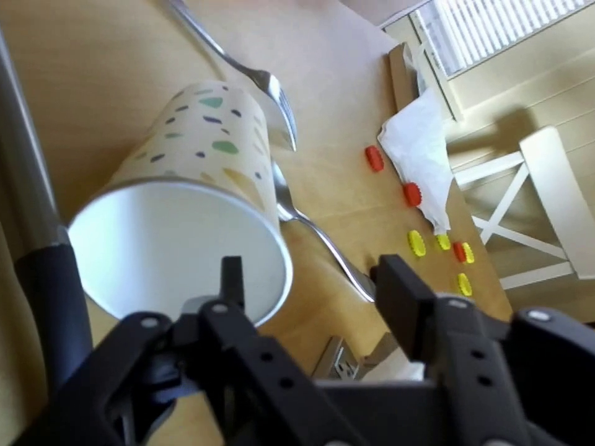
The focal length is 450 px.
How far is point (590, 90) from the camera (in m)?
1.281
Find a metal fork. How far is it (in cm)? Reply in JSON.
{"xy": [263, 78], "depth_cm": 34.9}
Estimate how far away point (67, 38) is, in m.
0.236
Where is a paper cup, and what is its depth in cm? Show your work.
Position in the image: (180, 212)
Endpoints: (69, 233), (274, 195)
Size in the image = √((274 - 69)² + (233 - 195)²) = 208 px
Physical size ≈ 7.4 cm
Depth = focal length · physical size / size in the image = 450 · 7.4 / 208 = 16.0 cm
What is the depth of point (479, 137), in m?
1.445
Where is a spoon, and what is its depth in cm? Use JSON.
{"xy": [290, 214], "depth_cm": 32.2}
